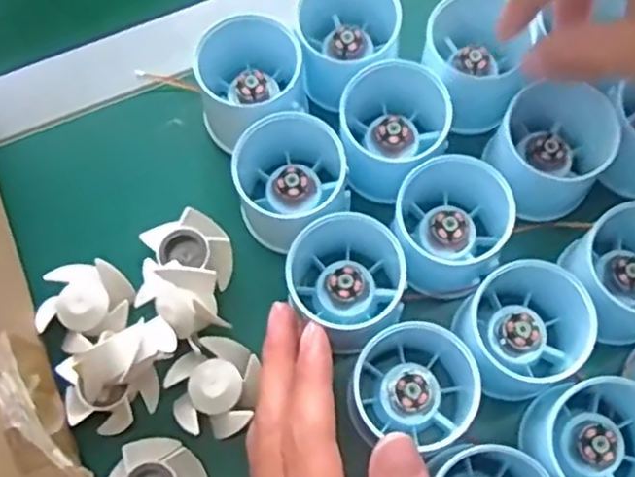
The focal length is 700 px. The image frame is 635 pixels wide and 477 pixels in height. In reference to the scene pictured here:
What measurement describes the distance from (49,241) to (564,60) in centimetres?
26.0

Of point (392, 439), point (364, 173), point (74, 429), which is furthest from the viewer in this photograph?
point (364, 173)

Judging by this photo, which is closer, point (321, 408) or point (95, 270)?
point (321, 408)

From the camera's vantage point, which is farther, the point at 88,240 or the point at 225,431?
the point at 88,240

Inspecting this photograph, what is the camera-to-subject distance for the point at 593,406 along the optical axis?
1.047ft

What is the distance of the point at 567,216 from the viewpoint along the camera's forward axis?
35.4 cm

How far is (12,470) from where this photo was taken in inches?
9.12

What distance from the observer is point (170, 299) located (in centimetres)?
32.0

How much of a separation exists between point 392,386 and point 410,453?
2.61 inches

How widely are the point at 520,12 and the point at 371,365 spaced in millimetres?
169

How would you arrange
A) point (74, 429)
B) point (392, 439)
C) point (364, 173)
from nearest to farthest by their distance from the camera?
1. point (392, 439)
2. point (74, 429)
3. point (364, 173)

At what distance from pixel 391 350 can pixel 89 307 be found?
143mm

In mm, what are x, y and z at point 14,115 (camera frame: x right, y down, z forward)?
(-164, -67, 385)

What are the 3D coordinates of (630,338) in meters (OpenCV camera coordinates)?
(0.149, 0.047, 0.332)

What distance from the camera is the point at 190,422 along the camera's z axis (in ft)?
1.04

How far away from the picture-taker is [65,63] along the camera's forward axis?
1.295ft

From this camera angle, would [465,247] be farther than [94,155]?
No

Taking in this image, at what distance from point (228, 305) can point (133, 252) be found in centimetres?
5.6

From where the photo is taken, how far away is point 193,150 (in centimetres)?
38.1

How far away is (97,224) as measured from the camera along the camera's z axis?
36.8cm

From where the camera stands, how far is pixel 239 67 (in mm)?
374

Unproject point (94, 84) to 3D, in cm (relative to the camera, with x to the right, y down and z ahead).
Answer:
(-12.3, -8.5, 39.0)

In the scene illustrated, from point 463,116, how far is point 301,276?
0.11m
